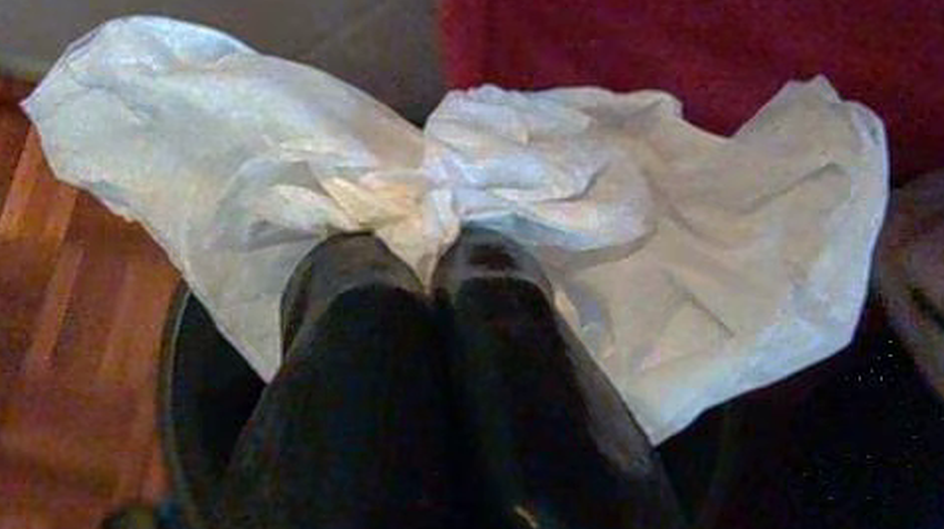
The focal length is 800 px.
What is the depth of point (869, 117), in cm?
10.5
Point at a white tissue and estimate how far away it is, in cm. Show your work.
Pixel: (705, 254)
Edge pixels: (103, 201), (867, 272)
Size in pixels = sqrt((867 - 103)^2 + (272 - 201)^2) = 767 px
Physical size ≈ 10.5 cm
Distance = focal length * physical size / size in pixels = 800 * 10.5 / 767 = 11.0 cm
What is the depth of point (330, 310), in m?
0.069
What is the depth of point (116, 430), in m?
0.691
